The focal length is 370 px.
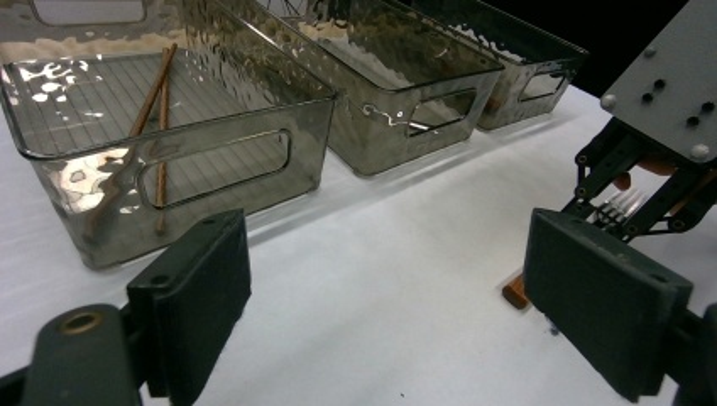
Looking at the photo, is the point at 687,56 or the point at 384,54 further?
the point at 384,54

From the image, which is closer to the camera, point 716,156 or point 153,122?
point 716,156

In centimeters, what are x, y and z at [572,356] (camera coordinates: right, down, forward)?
(12.4, 8.9, 21.2)

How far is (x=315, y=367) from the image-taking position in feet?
0.584

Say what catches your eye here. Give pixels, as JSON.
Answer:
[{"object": "tines", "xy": [623, 205]}]

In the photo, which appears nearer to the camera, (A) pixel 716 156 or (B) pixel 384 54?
(A) pixel 716 156

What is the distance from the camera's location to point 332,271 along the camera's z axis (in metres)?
0.223

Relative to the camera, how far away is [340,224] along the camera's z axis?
25.2 centimetres

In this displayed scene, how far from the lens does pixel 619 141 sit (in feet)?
0.772

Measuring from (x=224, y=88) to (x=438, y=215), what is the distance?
23.1 cm

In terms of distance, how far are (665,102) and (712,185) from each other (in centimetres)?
7.2

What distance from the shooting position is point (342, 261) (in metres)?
0.230

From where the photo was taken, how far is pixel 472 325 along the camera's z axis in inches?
8.41

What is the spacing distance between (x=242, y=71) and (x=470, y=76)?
0.621 feet

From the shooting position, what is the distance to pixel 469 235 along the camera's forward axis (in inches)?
10.62

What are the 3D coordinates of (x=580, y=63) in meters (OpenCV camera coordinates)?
(0.259, -0.163, 0.423)

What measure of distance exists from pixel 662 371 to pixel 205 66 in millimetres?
401

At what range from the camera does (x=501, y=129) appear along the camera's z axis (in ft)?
1.333
